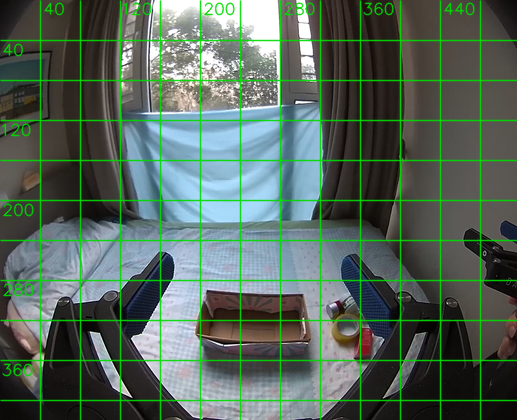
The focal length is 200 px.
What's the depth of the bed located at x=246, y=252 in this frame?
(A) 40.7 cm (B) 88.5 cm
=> B
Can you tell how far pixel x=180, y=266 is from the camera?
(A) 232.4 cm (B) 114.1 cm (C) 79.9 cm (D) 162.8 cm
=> C
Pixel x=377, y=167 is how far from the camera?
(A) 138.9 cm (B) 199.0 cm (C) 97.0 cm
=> C
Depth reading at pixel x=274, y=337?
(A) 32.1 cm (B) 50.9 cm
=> B
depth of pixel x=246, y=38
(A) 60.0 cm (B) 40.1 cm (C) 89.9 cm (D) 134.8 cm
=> C
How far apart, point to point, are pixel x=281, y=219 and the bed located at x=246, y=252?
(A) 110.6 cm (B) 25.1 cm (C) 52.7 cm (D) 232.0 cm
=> C
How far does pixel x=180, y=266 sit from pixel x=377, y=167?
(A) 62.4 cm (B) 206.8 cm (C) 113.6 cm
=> C
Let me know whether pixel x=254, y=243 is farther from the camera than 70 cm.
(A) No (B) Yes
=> B
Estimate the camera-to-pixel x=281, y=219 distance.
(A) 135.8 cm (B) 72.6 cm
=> A
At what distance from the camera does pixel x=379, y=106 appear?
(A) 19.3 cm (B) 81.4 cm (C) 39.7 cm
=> B
